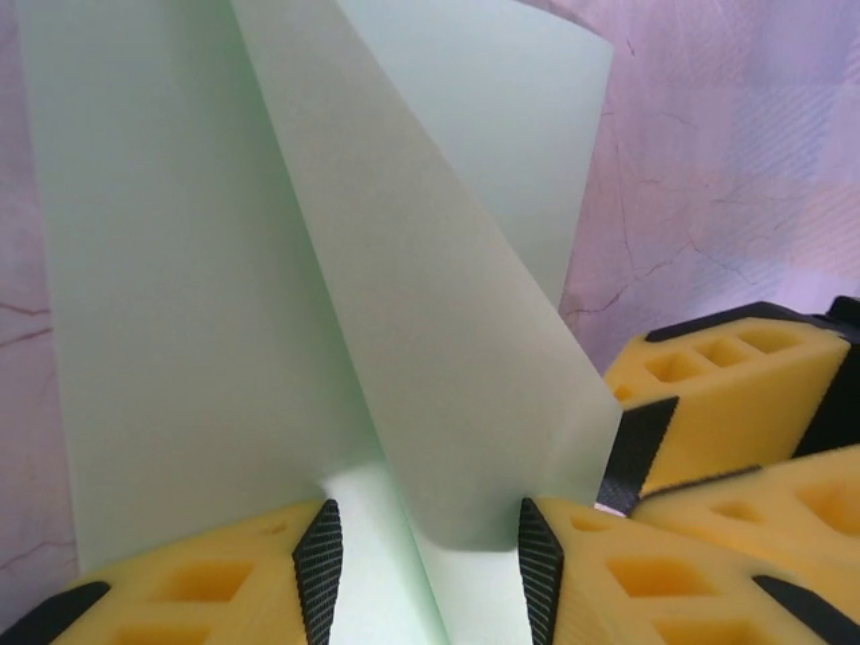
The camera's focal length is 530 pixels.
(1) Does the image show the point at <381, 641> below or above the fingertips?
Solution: Below
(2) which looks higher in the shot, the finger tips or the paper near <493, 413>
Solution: The paper near <493, 413>
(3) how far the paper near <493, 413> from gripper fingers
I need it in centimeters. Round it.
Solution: Approximately 2 cm
